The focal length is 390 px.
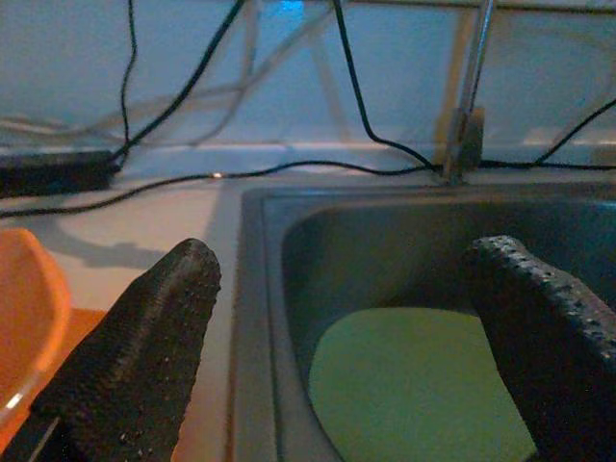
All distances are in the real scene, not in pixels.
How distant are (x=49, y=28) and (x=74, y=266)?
0.832 ft

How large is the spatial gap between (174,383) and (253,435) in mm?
110

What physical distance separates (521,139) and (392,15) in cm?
23.8

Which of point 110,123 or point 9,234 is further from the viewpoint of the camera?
point 110,123

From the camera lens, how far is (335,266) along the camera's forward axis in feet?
1.353

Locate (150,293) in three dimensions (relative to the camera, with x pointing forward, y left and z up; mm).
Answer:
(73, 31, -12)

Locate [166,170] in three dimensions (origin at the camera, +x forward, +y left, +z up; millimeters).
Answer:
(447, 167, 69)

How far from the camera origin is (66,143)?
0.423m

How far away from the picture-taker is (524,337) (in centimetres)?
7.6

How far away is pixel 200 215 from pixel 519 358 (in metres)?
0.331

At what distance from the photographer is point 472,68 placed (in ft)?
1.359

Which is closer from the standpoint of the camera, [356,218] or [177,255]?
[177,255]

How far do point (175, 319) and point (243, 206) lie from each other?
1.040 ft

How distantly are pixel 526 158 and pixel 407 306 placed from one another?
0.258 metres

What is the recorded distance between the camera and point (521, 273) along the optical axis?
0.253 ft

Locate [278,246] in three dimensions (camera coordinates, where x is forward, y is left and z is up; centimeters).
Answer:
(32.6, 2.7, -1.4)

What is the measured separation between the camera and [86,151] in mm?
427

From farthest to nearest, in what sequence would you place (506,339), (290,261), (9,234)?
(290,261)
(9,234)
(506,339)

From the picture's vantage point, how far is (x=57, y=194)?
1.300ft

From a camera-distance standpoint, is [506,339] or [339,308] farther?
[339,308]

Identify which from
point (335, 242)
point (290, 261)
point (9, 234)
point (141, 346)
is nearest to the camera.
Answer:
point (141, 346)

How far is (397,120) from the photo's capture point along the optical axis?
18.28 inches

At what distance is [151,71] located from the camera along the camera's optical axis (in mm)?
399
